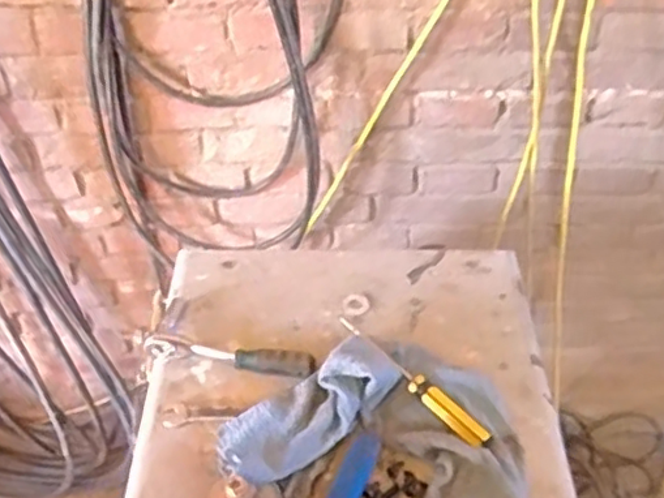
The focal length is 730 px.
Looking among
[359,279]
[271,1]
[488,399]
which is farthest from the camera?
[271,1]

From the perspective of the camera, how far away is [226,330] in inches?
27.82

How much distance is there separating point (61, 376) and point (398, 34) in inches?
38.51

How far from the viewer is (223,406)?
0.631m

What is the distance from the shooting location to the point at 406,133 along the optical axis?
1.138 m

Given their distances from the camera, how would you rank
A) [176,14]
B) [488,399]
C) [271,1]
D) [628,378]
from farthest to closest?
[628,378]
[176,14]
[271,1]
[488,399]

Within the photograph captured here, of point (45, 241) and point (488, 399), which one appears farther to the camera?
point (45, 241)

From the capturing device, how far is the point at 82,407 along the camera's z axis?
1570mm

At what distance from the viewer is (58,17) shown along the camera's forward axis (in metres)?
1.043

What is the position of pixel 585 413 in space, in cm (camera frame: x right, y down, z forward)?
(57.2, 37.4, 161.9)

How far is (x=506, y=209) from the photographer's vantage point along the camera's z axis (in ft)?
3.946

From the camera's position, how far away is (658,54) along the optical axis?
1.039m

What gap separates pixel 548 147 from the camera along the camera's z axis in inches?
45.02

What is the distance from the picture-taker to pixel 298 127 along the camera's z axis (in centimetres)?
110.6

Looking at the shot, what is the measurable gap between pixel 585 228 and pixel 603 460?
2.199 ft

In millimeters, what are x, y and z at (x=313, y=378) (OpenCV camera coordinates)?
(-15, 109, 615)

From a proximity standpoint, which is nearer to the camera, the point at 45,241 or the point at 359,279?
the point at 359,279

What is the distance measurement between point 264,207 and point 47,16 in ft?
1.426

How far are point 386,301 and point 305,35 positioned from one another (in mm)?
491

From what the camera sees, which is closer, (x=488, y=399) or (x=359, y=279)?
(x=488, y=399)

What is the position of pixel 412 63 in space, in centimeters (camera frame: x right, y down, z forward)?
(11.7, -26.8, 104.8)

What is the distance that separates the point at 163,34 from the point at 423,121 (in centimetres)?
40.2

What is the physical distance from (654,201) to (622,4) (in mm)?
378
